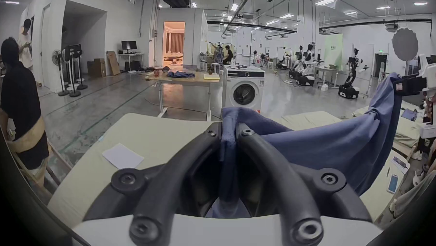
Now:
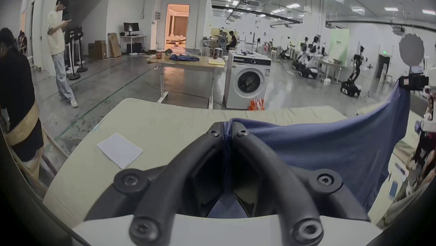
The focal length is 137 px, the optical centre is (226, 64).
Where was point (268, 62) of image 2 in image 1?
[262, 74]
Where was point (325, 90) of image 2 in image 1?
[323, 95]
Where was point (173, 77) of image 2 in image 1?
[172, 93]
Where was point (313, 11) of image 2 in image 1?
[306, 19]
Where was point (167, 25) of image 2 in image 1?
[164, 42]
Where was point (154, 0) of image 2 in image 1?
[150, 18]
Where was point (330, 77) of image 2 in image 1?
[327, 82]
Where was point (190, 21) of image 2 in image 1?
[186, 37]
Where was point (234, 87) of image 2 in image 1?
[231, 101]
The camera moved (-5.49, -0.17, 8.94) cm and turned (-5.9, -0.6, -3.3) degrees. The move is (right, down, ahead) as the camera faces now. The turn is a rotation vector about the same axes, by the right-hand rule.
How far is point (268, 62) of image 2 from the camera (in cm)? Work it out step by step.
In image 1: (262, 74)
Lens distortion: small
With the camera's turn undone = (262, 74) rotated by (5.9, 0.6, 3.3) degrees = (263, 62)
Shift in x = 263 - 268 = -5 px, too small to triangulate
Depth ≈ 198.3 cm
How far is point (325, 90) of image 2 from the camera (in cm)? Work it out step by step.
In image 1: (323, 95)
Lens distortion: too large to triangulate
Depth ≈ 340.1 cm
